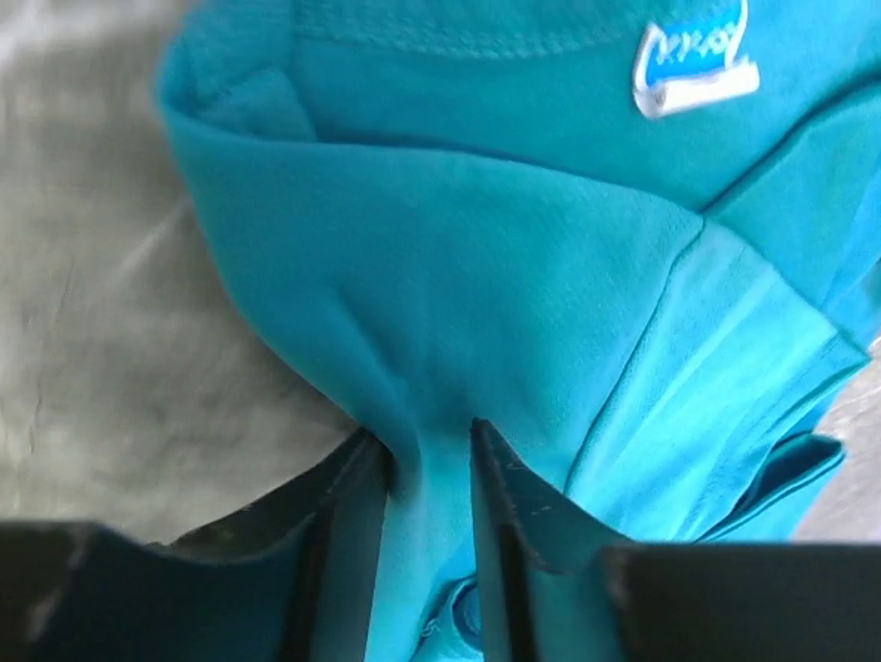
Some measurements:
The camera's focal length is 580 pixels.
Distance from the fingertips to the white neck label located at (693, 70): 10.1 cm.
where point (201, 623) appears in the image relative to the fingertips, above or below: Below.
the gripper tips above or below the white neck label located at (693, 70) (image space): Below.
